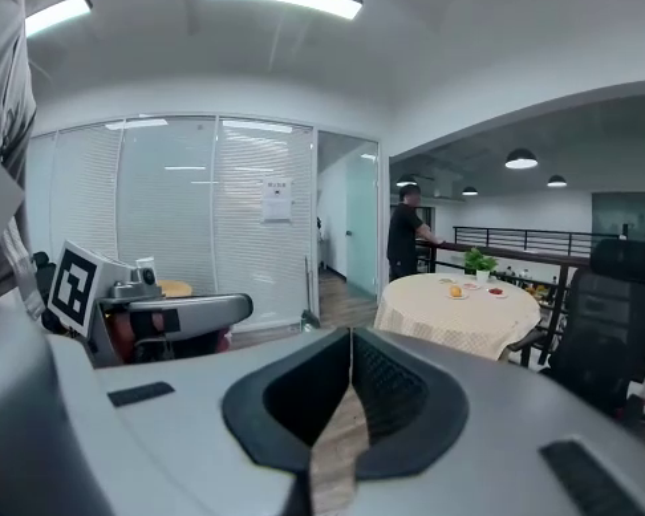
Is the surface at (451, 158) farther from the camera than the surface at (283, 325), or is it the other way around? the surface at (451, 158)
From where the camera stands, is the surface at (422, 135) or the surface at (369, 203) closer? the surface at (422, 135)
Pick the farther one: the surface at (195, 181) or the surface at (388, 269). the surface at (388, 269)
Depth reading at the surface at (481, 104)? roughly 113 centimeters
Any idea how far the surface at (283, 325) is from the surface at (422, 135)? roughly 284 centimeters
